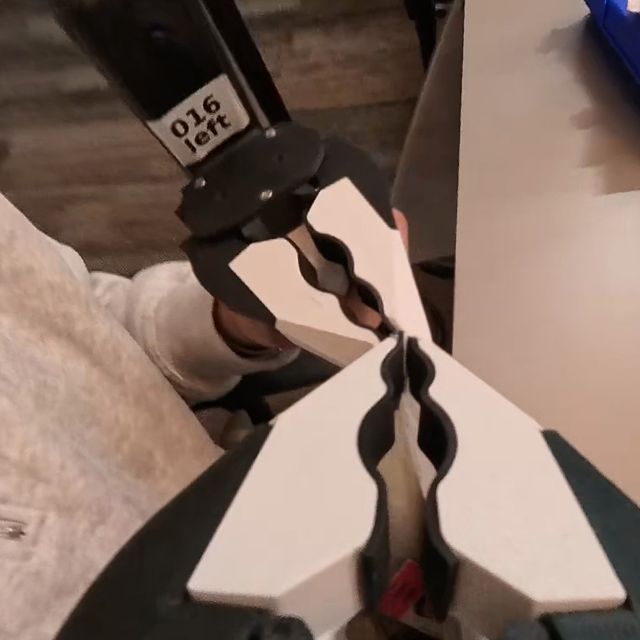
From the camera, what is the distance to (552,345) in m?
0.320

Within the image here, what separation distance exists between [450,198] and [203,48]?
623 millimetres

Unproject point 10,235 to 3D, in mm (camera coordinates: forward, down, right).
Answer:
(301, -42, -163)

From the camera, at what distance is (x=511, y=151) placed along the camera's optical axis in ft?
1.328

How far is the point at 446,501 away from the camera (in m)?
0.072

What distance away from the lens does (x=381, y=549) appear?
69 millimetres

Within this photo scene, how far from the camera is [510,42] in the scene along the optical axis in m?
0.456

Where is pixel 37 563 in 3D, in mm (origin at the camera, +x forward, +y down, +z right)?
(235, 116, -129)

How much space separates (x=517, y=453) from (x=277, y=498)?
0.145 feet

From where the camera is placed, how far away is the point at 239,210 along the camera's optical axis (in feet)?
0.725

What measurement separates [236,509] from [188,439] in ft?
0.895

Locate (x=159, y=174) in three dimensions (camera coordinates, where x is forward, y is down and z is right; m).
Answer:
(1.634, -0.432, -0.466)

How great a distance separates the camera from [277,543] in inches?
2.75

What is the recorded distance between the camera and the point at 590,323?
1.041ft

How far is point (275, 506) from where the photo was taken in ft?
0.251
